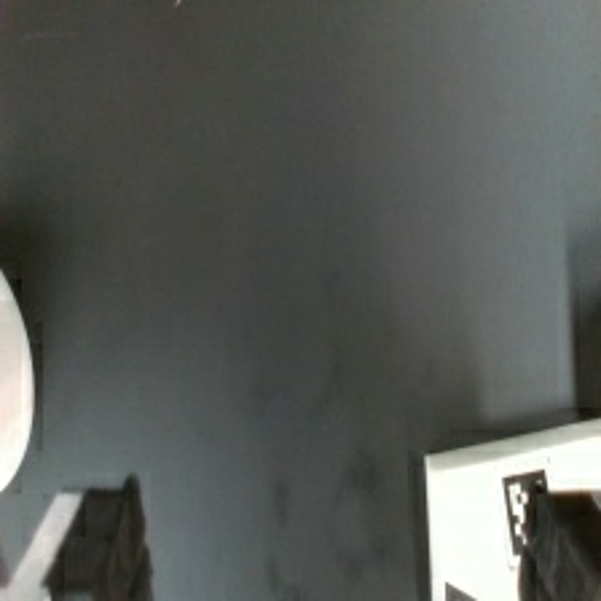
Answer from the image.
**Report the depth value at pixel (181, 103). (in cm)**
19.2 cm

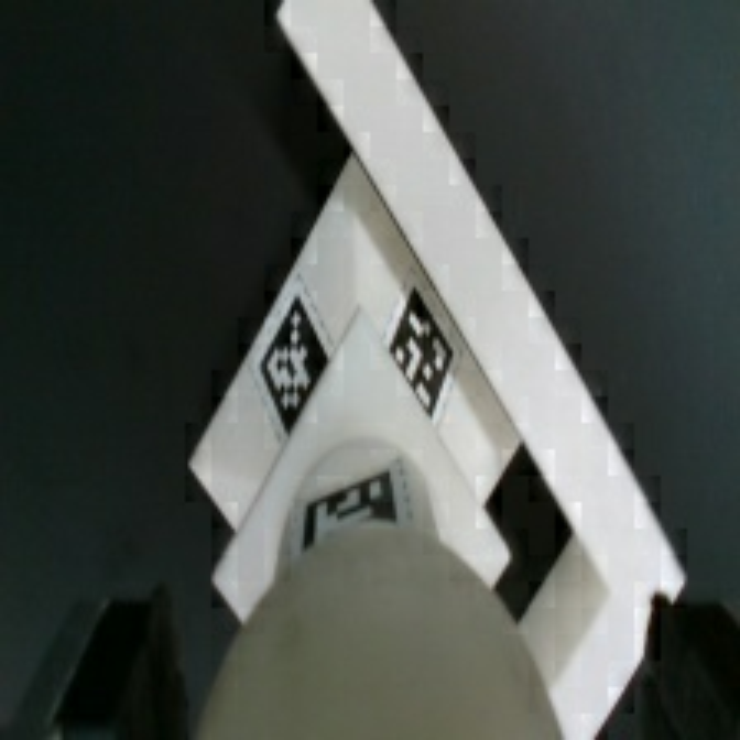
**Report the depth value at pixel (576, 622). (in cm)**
18.8 cm

